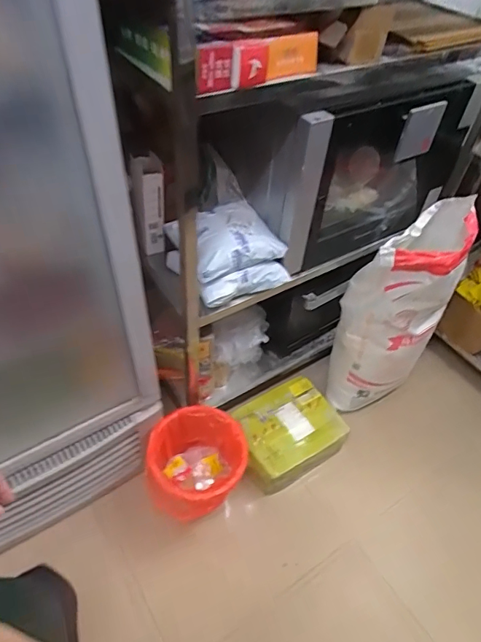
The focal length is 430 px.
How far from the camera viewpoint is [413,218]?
1.296 metres

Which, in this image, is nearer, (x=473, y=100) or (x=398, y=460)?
(x=473, y=100)

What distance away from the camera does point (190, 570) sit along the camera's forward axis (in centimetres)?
138.2

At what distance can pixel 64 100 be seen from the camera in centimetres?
64.5

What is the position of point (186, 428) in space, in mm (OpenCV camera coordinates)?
(-160, 320, 1293)

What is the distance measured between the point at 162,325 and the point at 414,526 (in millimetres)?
1001

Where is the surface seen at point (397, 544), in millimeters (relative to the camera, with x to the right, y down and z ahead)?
(479, 681, 1323)

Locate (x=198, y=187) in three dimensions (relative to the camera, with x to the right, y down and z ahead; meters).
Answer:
(-0.118, -0.375, 1.225)

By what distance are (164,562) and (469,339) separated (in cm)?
131.0

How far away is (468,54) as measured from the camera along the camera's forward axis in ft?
4.582

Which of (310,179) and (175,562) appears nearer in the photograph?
(310,179)

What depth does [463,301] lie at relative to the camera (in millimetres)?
1547

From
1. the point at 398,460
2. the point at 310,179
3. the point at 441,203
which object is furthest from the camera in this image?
the point at 398,460

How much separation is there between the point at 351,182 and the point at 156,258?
0.619 meters

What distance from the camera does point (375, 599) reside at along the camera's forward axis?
127.8cm

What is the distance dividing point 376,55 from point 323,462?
1.180 meters

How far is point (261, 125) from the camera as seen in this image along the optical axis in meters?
0.938

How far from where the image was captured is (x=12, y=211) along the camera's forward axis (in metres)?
0.843

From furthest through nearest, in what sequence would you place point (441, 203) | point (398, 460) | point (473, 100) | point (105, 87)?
point (398, 460) → point (441, 203) → point (473, 100) → point (105, 87)

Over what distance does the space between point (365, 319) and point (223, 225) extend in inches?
21.26

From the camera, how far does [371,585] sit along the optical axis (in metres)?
1.296

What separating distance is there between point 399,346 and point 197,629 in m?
1.056

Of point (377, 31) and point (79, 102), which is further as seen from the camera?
point (377, 31)
